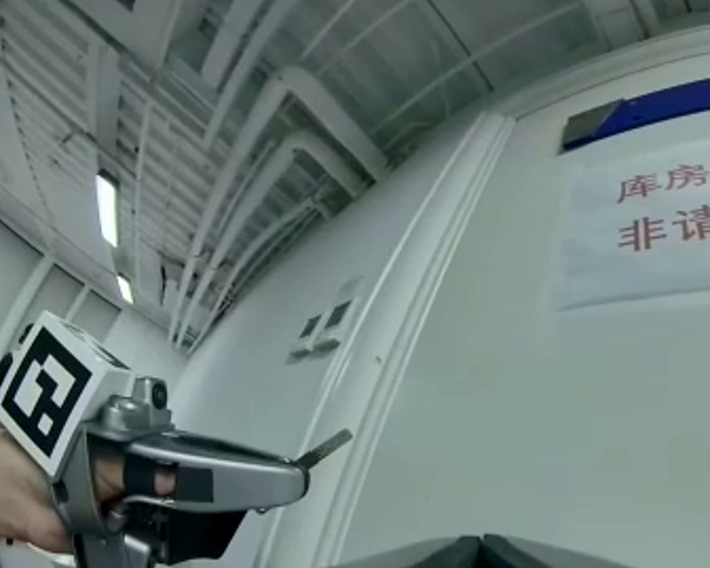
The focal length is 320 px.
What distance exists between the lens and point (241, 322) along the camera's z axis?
1787 mm

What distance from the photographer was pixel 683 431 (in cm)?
9.1

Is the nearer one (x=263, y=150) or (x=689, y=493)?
(x=689, y=493)

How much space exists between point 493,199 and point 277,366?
0.55m

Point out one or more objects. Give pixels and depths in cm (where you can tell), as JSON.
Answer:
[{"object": "key", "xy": [328, 450]}, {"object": "blue plate", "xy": [664, 108], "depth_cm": 28.1}]

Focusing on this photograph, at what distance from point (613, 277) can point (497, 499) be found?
0.625 feet

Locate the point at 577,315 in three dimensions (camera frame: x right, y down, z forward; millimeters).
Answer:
(163, 16, 200)

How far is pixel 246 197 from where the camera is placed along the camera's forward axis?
1.69 meters

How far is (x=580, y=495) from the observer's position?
0.12 meters

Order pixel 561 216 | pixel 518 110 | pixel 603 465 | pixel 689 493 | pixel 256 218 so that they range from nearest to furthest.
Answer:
pixel 689 493
pixel 603 465
pixel 561 216
pixel 518 110
pixel 256 218

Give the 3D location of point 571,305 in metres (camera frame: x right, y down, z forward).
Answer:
(0.165, 0.009, 0.212)

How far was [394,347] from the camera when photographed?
0.37 m

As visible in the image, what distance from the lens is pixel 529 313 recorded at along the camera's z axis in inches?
9.60

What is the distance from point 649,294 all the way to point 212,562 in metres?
0.73

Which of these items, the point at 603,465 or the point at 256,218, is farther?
the point at 256,218

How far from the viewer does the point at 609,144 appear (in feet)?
1.05

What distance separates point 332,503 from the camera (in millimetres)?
281

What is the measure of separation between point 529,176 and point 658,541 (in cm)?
45.8
